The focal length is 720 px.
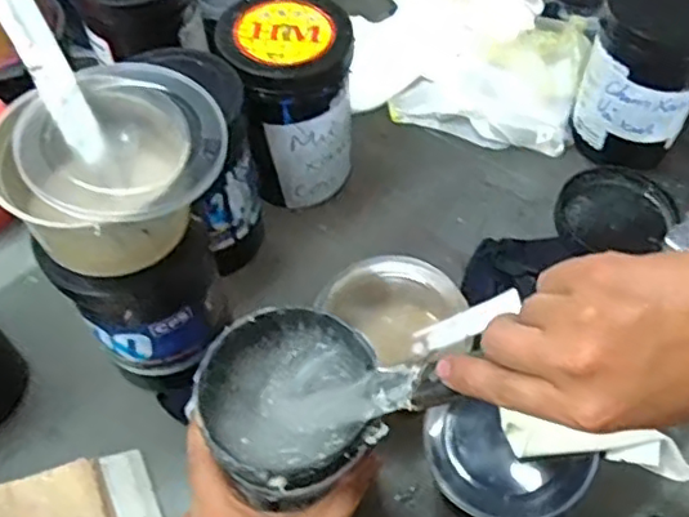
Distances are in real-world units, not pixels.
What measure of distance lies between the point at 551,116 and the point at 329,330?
0.41 metres

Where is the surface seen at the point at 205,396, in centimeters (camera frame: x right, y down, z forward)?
(-8.2, 8.2, 43.0)

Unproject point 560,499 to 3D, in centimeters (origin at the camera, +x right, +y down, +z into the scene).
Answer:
(14.3, 15.9, 46.5)

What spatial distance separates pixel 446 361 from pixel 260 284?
337 millimetres

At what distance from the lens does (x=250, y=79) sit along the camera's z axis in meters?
0.58

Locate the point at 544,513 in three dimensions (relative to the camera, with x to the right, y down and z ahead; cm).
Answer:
(13.1, 16.7, 45.9)

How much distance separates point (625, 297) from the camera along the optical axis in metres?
0.28

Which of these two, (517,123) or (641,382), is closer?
(641,382)

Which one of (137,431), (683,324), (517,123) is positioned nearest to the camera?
(683,324)

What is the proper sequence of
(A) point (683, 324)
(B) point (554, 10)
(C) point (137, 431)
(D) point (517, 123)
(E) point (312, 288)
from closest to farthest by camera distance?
(A) point (683, 324), (C) point (137, 431), (E) point (312, 288), (D) point (517, 123), (B) point (554, 10)

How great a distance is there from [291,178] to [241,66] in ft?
0.41

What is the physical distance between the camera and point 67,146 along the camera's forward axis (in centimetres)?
47.0

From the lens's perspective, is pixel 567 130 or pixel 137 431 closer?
pixel 137 431

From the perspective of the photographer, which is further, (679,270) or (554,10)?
(554,10)

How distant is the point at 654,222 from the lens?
0.69 meters

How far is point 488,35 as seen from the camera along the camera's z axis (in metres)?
0.80

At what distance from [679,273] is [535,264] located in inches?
13.39

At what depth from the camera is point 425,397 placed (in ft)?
1.23

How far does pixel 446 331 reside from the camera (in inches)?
21.88

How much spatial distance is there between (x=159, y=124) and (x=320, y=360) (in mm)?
188

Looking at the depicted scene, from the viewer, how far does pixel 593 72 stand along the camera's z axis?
2.249 ft

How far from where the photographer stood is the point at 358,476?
0.44 meters

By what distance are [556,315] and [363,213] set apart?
42.8 centimetres
